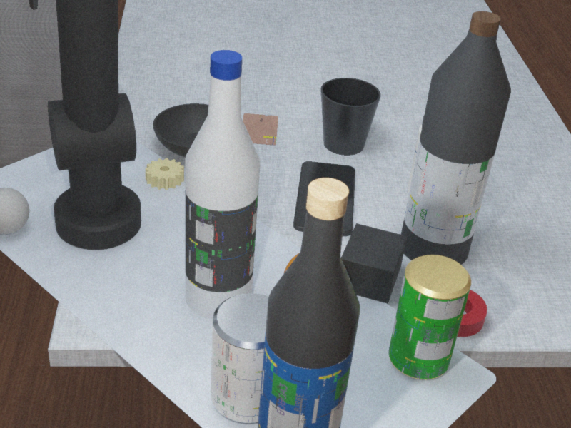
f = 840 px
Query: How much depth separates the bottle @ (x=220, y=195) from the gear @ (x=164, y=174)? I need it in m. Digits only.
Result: 0.290
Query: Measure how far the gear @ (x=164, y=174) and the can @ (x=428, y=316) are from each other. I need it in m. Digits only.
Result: 0.451
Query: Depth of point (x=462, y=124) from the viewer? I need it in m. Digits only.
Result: 0.906
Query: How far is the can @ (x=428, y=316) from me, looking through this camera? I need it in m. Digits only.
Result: 0.820
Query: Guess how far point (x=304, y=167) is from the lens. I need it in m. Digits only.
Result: 1.172
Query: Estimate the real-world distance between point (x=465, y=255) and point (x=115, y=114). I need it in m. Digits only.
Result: 0.454
